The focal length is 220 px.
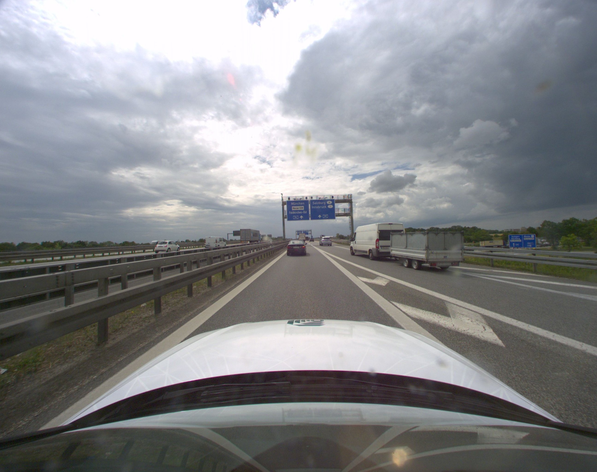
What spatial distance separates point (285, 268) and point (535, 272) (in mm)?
11114

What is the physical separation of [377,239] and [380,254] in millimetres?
1013

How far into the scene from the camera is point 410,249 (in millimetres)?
10798

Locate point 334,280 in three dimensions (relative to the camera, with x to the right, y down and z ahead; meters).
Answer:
(1.12, 1.58, 7.82)

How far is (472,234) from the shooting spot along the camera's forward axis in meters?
9.33

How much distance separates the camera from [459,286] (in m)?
6.79

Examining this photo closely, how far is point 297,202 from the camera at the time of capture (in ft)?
154

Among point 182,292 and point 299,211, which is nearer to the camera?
point 182,292

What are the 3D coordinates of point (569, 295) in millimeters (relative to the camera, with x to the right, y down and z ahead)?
(6874, 1552, 5746)

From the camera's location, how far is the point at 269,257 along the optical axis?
18.9 meters

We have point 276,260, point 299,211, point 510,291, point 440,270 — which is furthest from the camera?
point 299,211

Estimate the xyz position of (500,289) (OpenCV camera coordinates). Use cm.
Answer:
(571, 155, 644)

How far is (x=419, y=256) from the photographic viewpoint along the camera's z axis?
33.4 ft

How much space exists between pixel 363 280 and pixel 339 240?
45.5m

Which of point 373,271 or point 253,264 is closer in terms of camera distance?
point 373,271

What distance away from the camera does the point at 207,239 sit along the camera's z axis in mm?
32141

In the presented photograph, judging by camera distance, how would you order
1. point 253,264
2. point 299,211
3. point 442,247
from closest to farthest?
point 442,247, point 253,264, point 299,211

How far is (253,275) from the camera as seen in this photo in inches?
364

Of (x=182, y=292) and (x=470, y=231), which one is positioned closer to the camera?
(x=182, y=292)

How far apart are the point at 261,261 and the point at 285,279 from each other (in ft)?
23.6

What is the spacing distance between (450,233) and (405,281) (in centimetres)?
354

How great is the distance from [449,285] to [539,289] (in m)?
2.37

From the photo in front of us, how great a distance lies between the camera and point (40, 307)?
17.9 ft
